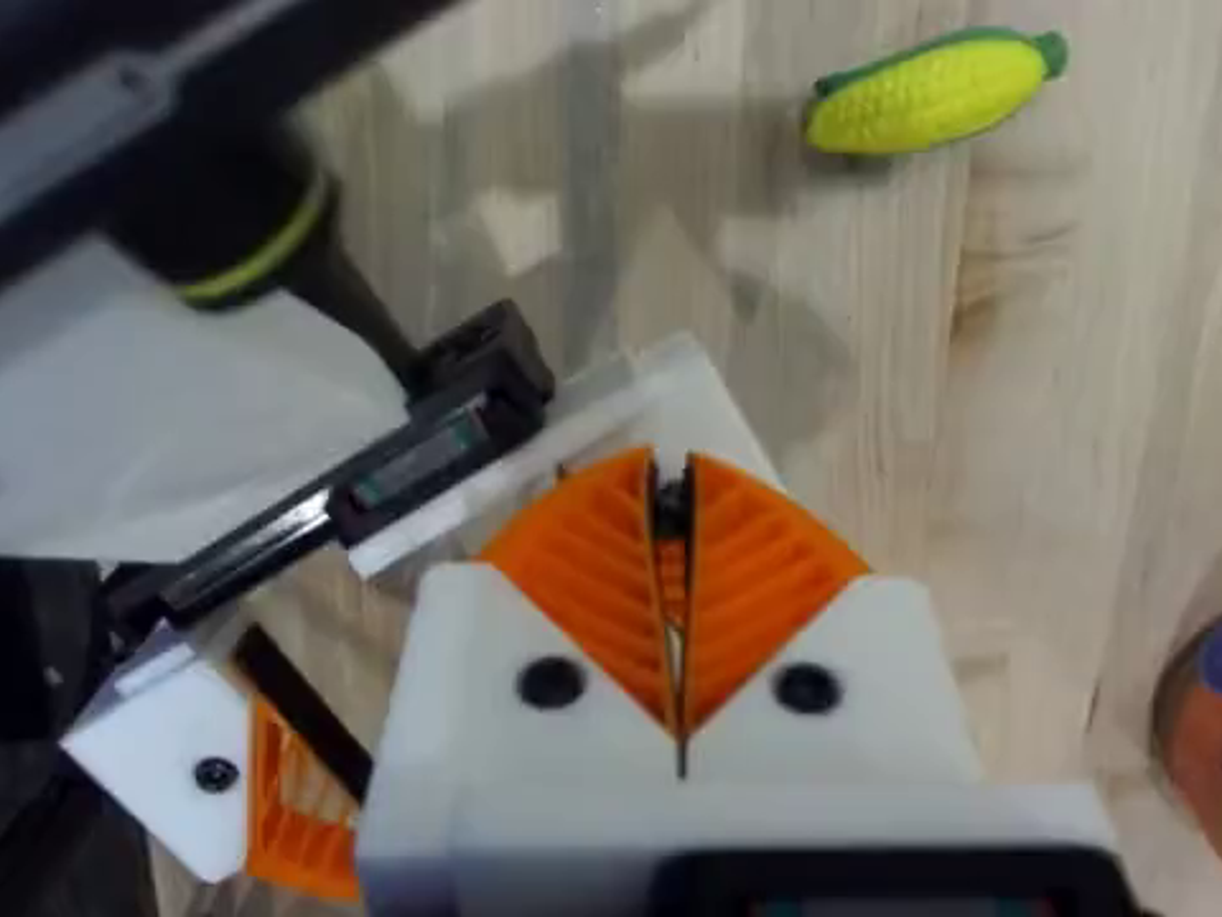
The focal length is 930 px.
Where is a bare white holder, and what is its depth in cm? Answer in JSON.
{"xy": [594, 421], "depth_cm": 18.9}
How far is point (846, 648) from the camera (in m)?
0.129
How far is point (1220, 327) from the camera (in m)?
0.386
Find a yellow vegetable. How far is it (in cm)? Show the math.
Position in the image: (938, 90)
Opposite edges: (805, 136), (1068, 49)
Size in the image = sqrt((1068 - 805)^2 + (136 - 49)^2) = 277 px
True size: about 9.4 cm
Distance from the camera = focal length * true size / size in the image = 930 * 9.4 / 277 = 31.6 cm
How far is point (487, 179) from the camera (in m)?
0.355
